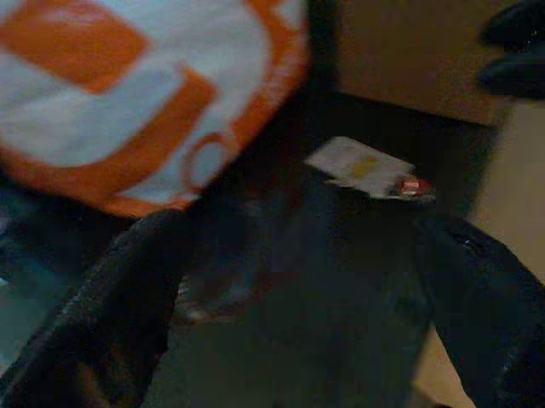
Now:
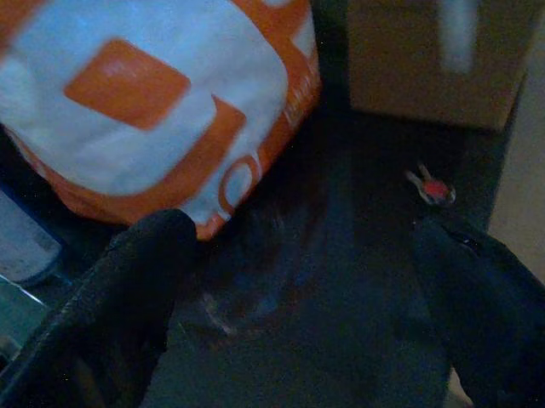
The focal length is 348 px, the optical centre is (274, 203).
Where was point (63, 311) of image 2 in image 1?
on the gripper
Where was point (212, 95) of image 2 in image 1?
[176, 62]
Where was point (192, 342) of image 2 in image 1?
hidden
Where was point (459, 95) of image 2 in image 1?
[455, 84]
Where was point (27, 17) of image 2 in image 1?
out of view
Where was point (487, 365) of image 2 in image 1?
on the gripper
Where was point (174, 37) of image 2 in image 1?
out of view
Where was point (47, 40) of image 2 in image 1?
out of view
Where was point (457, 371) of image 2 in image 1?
on the gripper
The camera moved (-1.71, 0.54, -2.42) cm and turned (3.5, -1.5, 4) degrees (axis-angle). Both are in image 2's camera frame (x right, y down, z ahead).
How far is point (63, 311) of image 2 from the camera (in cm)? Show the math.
Same point in image 1: it moves with the camera, so can't triangulate
Depth by eye ≈ 5.9 cm
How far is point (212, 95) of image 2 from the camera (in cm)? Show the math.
Same point in image 1: (176, 62)
Lens distortion: small
Corrected for the turn = (176, 62) rotated by (-3.5, 1.5, -4) degrees = (179, 94)
Parallax in x = 179 - 212 = -33 px
Pixels from centre = 179 - 274 = -95 px
Depth = (focal length * move right - pixels from centre * move ahead) / parallax = (348 * (-1.71) - (-95) * (-2.42)) / (-33) = (-595.08 - 229.9) / (-33) = -824.98 / (-33) = 25.0 cm
